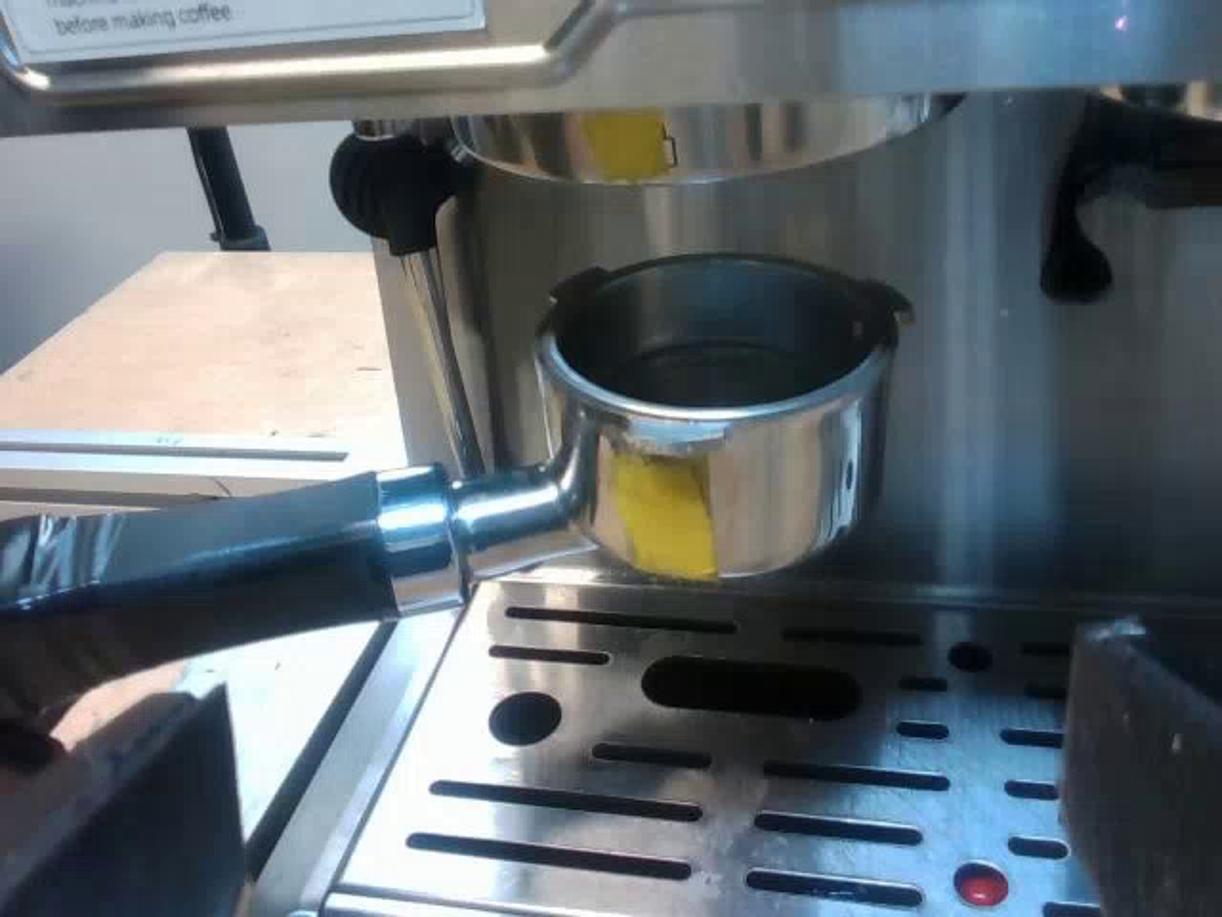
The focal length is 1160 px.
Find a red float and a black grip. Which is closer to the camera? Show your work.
Red float: at (978, 885), depth ≈ 24.5 cm
Black grip: at (392, 191), depth ≈ 27.7 cm
Comparison: 24.5 < 27.7
Closer: red float
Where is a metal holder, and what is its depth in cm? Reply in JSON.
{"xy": [716, 449], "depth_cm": 17.9}
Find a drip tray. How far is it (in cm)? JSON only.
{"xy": [764, 803], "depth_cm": 26.7}
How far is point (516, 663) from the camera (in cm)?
31.5
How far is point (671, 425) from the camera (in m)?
0.178
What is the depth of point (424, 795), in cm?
28.0
